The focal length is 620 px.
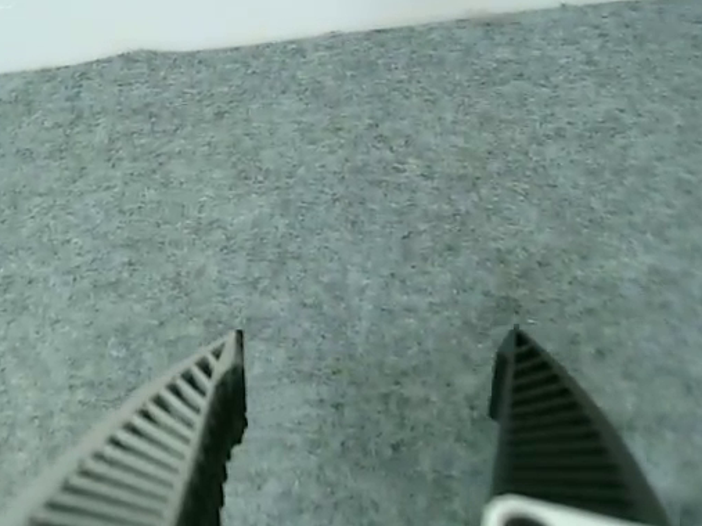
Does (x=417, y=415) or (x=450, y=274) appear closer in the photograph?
(x=417, y=415)

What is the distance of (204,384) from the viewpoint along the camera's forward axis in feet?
0.34

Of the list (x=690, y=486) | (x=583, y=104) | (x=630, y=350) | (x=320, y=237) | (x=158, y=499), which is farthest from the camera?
(x=583, y=104)

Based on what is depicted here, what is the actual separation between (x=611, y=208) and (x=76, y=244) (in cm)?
23.1

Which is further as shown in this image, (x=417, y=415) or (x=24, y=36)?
(x=24, y=36)

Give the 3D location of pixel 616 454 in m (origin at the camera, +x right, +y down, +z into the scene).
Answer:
(0.038, 0.028, 0.094)

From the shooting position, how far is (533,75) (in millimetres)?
318

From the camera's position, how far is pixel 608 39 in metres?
0.33

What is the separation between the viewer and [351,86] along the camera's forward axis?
32.0cm

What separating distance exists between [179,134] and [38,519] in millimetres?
252

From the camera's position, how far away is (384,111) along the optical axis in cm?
30.8

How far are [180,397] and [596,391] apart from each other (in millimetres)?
169

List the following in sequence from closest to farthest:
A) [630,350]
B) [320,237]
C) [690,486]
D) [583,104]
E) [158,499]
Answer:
[158,499] → [690,486] → [630,350] → [320,237] → [583,104]

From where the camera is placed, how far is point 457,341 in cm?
23.9

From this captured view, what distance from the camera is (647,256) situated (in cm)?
25.6

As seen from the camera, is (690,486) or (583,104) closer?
(690,486)

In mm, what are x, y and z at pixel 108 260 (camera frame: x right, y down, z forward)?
(-105, -1, 265)

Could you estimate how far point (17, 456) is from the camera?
0.721ft

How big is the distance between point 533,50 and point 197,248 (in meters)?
0.20

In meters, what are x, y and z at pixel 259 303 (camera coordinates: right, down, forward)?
(-0.037, 0.017, 0.251)

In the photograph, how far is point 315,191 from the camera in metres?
0.28

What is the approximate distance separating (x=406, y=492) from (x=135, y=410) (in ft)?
0.44

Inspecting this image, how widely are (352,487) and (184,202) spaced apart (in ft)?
0.48
